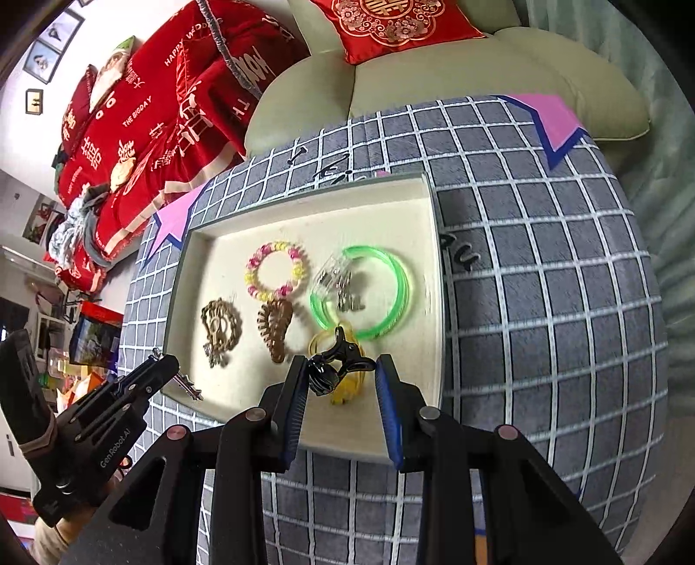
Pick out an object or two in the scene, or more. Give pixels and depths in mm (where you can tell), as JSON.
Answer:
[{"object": "yellow hair tie", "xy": [342, 384]}, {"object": "brown coil hair tie", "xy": [274, 326]}, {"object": "grey checked ottoman", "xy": [542, 283], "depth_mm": 164}, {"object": "pink-yellow bead bracelet", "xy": [276, 270]}, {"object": "green bangle", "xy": [362, 292]}, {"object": "black hair clip", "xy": [334, 363]}]

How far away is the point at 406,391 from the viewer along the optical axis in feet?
0.288

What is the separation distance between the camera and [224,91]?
0.525 m

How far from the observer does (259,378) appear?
0.767 ft

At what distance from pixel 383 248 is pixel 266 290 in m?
0.120

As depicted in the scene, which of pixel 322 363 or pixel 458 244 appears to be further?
pixel 458 244

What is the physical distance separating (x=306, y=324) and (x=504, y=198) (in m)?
0.209

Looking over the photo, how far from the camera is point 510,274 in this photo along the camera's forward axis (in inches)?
6.95

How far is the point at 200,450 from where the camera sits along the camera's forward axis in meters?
0.061

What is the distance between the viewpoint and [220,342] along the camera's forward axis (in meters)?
0.262

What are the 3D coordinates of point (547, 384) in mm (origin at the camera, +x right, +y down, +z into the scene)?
(150, 63, 144)

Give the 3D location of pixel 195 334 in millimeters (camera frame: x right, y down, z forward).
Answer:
(-175, 45, 287)

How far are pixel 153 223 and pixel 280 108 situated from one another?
1.213 feet

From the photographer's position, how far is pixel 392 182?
8.10 inches

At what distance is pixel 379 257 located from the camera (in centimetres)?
21.3

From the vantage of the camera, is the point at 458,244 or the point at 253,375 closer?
the point at 458,244

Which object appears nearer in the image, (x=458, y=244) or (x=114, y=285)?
(x=458, y=244)

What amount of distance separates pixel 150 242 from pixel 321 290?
16.92 inches
